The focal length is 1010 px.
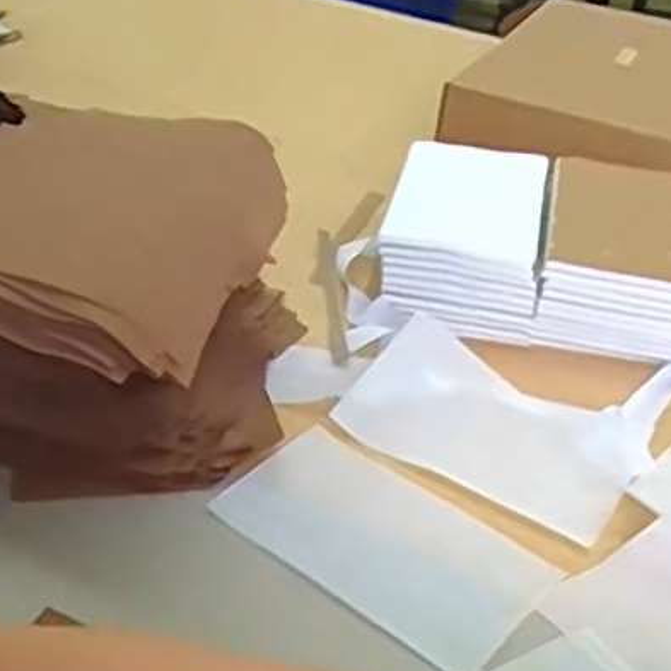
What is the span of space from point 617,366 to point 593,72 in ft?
1.32

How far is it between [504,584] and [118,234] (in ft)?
1.07

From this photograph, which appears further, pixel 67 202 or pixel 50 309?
pixel 67 202

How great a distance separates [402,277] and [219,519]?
0.27m

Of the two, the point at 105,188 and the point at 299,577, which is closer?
the point at 299,577

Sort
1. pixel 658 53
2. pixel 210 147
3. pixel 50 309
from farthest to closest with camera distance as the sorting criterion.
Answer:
pixel 658 53
pixel 210 147
pixel 50 309

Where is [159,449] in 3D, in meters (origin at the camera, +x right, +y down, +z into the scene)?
(-0.108, 0.070, 0.608)

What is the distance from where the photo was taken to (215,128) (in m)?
0.72

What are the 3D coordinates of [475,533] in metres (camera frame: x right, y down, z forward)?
(0.082, 0.120, 0.625)

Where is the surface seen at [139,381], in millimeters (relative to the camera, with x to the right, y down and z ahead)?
(-119, 28, 596)

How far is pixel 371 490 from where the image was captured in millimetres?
640

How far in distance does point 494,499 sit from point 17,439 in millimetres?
300

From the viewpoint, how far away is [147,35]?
4.618 feet

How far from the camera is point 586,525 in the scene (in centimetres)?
63.9

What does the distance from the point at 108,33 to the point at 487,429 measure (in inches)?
36.64

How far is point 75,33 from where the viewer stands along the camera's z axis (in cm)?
135.0

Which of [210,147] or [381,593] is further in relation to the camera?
[210,147]

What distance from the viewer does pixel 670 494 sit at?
0.65m

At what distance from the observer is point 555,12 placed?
3.525 feet

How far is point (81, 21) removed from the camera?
137.8cm

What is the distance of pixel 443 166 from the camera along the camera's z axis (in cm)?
86.0

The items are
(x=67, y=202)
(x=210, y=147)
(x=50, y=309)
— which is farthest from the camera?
(x=210, y=147)

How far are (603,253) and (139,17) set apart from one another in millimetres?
871
